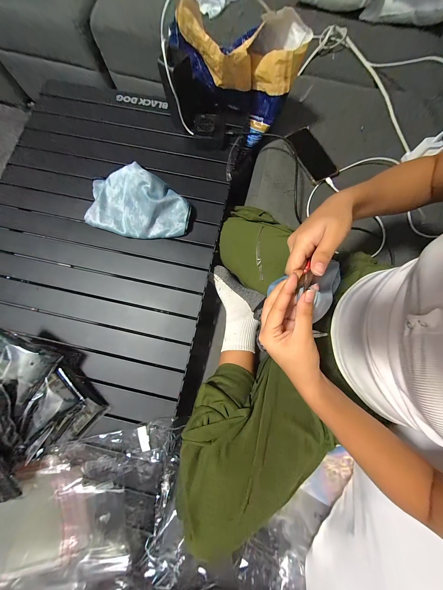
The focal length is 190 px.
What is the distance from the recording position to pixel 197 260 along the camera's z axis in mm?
464

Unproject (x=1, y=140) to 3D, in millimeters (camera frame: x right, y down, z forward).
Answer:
(-1135, -801, 1003)

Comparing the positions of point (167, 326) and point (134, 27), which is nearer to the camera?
point (167, 326)

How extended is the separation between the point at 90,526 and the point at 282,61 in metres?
0.999

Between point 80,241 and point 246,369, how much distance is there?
0.495 metres

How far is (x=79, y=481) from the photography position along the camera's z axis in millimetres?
364

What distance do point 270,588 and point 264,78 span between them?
103.9 cm

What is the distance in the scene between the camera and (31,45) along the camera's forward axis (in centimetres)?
79.5

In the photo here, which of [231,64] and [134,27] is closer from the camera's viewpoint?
[231,64]

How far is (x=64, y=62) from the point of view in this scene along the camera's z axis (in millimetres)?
814

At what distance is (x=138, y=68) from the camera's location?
0.770m

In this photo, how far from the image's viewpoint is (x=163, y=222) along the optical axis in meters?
0.459

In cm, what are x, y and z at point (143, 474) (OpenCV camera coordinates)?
(-15.3, 35.3, 38.1)

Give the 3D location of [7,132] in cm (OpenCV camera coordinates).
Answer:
(-111.3, -84.6, 101.2)

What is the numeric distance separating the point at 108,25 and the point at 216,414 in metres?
1.233

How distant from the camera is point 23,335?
43.8 centimetres

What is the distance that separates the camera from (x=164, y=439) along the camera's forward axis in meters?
0.371

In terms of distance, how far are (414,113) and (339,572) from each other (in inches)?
44.56

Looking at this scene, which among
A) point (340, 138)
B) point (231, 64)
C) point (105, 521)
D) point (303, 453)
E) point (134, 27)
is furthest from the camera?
point (134, 27)

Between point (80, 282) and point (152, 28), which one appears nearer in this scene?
point (80, 282)

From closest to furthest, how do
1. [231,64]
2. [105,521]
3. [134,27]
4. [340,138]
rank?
[105,521] < [231,64] < [340,138] < [134,27]

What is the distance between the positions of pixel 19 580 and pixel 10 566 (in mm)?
28

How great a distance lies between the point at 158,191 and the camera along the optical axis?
0.432 m
